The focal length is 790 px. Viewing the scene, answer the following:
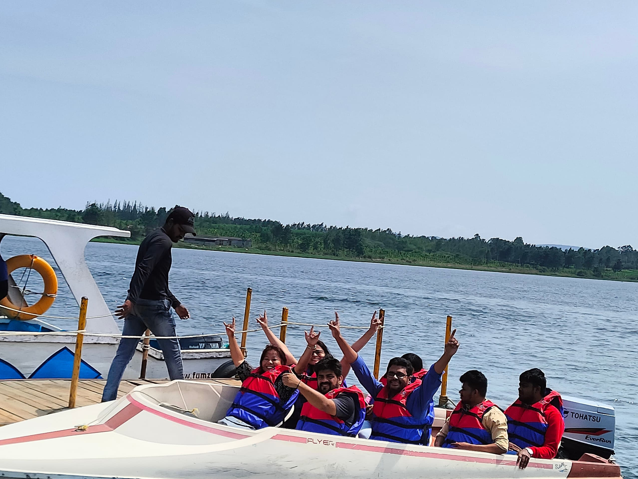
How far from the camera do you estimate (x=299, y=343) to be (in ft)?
68.8

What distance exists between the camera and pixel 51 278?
10.3m

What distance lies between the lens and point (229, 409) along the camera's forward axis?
7446 mm

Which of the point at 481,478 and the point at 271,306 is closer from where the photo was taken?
the point at 481,478

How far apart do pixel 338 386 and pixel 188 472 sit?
1661mm

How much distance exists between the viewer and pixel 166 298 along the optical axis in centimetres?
829

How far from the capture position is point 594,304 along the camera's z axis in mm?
66145

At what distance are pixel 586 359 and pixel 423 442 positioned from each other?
19.4 m

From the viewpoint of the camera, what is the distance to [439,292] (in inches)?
2445

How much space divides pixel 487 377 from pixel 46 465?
14933 mm

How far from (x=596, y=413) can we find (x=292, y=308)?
24.2m

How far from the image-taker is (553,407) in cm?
814

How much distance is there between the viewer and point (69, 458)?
5747mm

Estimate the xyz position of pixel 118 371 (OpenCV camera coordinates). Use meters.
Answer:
(-2.01, 1.32, 7.82)

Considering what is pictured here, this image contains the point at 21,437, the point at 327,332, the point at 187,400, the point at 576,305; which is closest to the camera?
the point at 21,437

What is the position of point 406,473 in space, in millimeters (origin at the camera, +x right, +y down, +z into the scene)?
(790, 2102, 7025)

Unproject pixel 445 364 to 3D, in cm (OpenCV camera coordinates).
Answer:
(111, 111, 692)

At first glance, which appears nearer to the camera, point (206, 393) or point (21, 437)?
point (21, 437)

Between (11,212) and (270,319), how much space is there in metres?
12.6

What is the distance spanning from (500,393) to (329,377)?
1061 centimetres

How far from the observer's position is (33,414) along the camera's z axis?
7.13 meters

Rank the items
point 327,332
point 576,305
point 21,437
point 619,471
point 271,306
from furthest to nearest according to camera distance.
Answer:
point 576,305
point 271,306
point 327,332
point 619,471
point 21,437

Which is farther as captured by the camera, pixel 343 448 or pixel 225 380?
pixel 225 380
